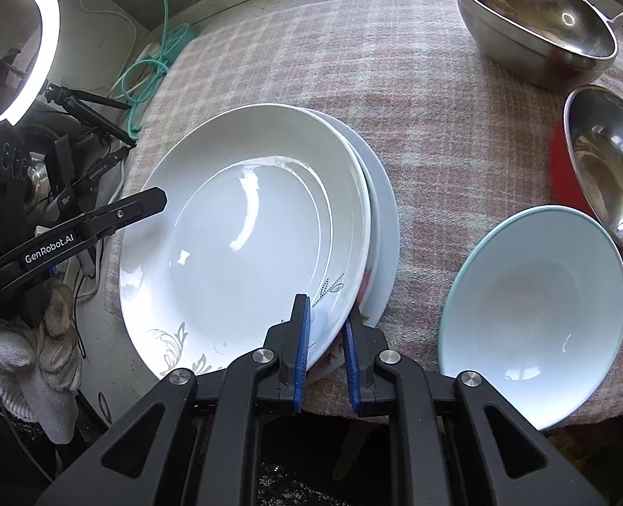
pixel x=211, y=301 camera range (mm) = 168
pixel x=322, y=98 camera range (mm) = 197
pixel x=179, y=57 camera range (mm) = 297
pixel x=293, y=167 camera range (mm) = 158
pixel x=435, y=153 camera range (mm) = 161
